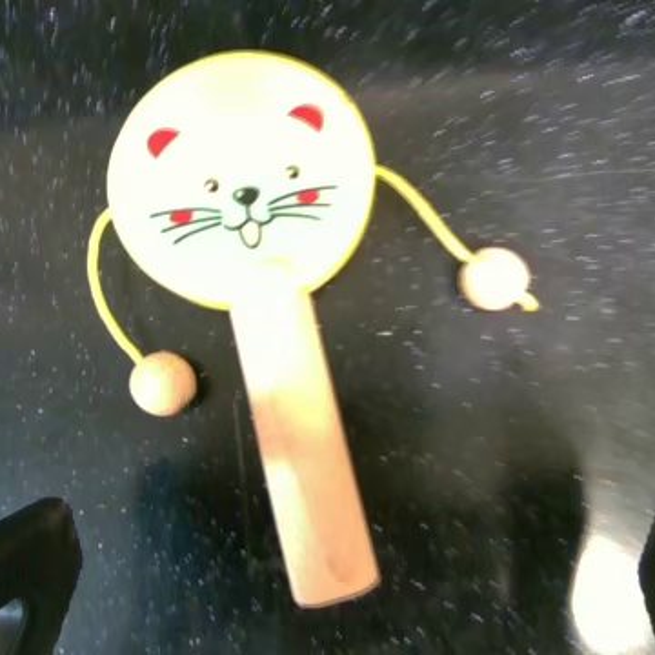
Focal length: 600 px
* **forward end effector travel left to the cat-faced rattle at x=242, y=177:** 3 cm
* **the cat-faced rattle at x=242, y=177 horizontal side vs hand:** Left
